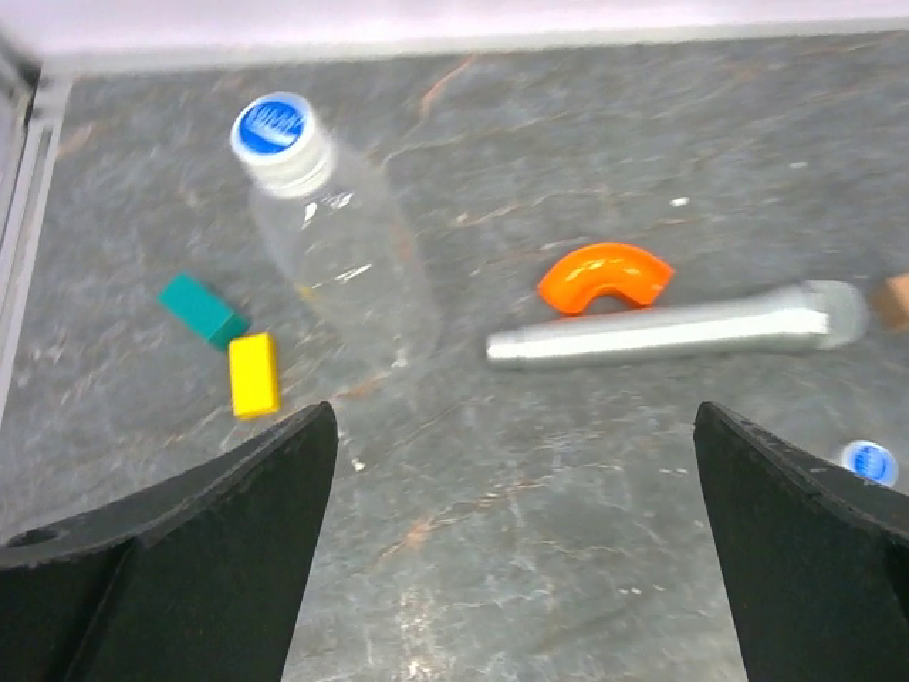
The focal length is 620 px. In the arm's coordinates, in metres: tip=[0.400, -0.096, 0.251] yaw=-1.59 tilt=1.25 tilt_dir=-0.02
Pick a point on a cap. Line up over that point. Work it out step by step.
Cap: at (281, 145)
Spot straight below the gripper: (520, 514)
Error right in the image ≈ -0.080 m
Error up in the image ≈ 0.102 m
Image right, in the arm's axes = (cos(yaw), sin(yaw)) = (cos(-1.59), sin(-1.59)) = (-0.019, -1.000)
Image up, in the arm's axes = (-sin(yaw), cos(yaw)) = (1.000, -0.019)
Move = error right × image right + error up × image up = -0.080 × (-0.019, -1.000) + 0.102 × (1.000, -0.019) = (0.104, 0.078) m
New position = tip + move = (0.400, -0.096) + (0.104, 0.078) = (0.504, -0.018) m
Length of the move = √(0.104² + 0.078²) = 0.130 m
Lined up before moving (within 0.02 m)? 0.130 ≥ 0.02, so no
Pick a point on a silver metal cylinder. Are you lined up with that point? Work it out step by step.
Silver metal cylinder: at (808, 316)
Spot straight below the gripper: (520, 514)
Error right in the image ≈ 0.176 m
Error up in the image ≈ 0.110 m
Image right, in the arm's axes = (cos(yaw), sin(yaw)) = (cos(-1.59), sin(-1.59)) = (-0.019, -1.000)
Image up, in the arm's axes = (-sin(yaw), cos(yaw)) = (1.000, -0.019)
Move = error right × image right + error up × image up = 0.176 × (-0.019, -1.000) + 0.110 × (1.000, -0.019) = (0.107, -0.178) m
New position = tip + move = (0.400, -0.096) + (0.107, -0.178) = (0.507, -0.274) m
Length of the move = √(0.107² + (-0.178)²) = 0.208 m
Lined up (within 0.02 m)? 0.208 ≥ 0.02, so no
